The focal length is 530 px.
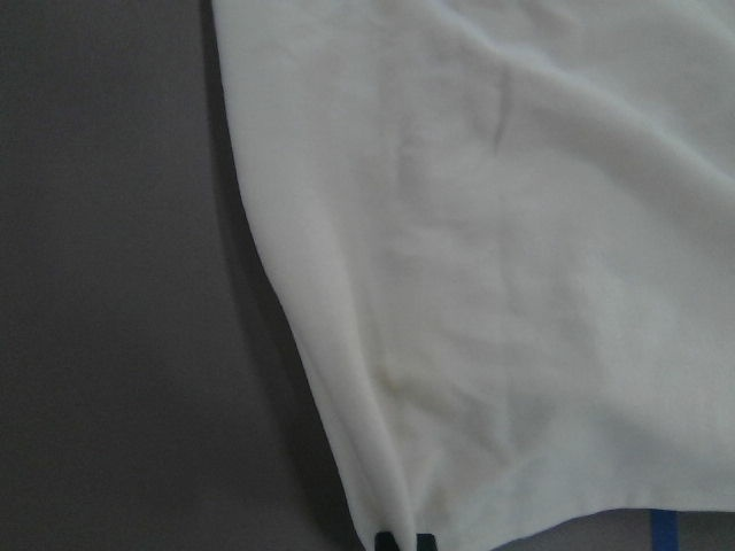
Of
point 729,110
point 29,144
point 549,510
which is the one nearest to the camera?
point 29,144

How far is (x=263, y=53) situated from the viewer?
161 millimetres

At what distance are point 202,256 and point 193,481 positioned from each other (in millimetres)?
65

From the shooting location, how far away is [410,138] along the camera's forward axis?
17.1 centimetres

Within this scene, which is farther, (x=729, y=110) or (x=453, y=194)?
(x=729, y=110)

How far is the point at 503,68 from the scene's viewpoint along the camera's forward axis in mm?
177

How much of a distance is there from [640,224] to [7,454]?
209mm

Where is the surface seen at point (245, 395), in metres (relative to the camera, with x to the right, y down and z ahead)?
(-0.036, 0.034, 0.157)

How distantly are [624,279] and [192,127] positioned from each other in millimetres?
150

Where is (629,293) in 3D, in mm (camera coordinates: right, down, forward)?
(90, 5, 184)

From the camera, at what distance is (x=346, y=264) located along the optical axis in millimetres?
163

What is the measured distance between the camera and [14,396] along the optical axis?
146 millimetres

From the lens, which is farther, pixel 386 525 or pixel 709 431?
pixel 709 431

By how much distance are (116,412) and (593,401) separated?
0.14m

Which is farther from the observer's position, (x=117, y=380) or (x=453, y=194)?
(x=453, y=194)

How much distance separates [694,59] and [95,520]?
247 millimetres

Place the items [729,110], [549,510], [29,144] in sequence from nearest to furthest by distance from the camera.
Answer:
[29,144], [549,510], [729,110]

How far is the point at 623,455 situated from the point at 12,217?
0.20 meters

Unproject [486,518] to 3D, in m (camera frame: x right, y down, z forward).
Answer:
(0.036, 0.074, 0.164)

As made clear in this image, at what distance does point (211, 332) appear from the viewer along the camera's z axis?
0.16 metres

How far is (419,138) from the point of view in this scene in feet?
0.56

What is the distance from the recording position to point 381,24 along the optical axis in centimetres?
17.2

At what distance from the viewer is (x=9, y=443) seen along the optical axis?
5.70 inches
